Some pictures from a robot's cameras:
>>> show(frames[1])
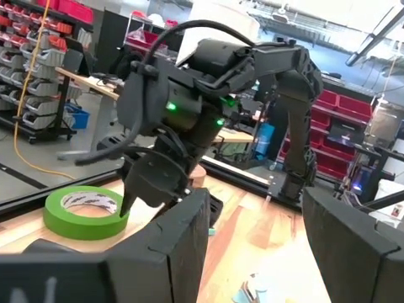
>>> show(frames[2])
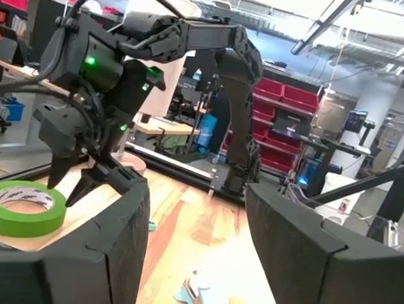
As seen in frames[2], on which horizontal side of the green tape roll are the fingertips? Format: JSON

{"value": "right"}

